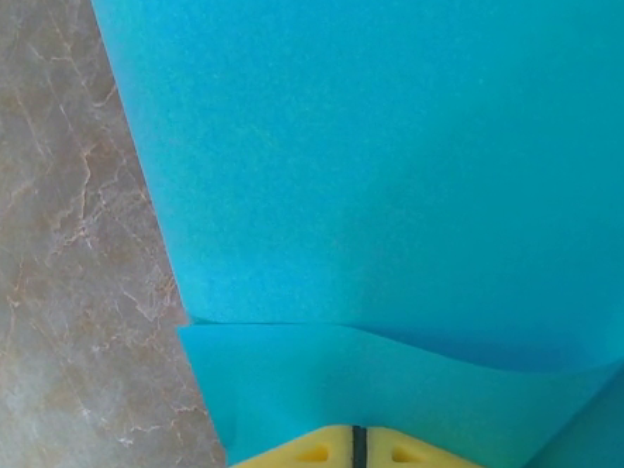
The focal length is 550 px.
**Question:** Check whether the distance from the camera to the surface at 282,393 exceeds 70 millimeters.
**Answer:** yes

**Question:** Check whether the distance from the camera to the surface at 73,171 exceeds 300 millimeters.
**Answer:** no

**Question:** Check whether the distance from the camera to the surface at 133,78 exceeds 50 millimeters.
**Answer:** yes

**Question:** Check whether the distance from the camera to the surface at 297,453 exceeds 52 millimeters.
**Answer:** yes

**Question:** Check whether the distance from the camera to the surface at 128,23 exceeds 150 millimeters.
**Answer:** no

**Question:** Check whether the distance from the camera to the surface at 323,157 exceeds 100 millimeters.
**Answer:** no

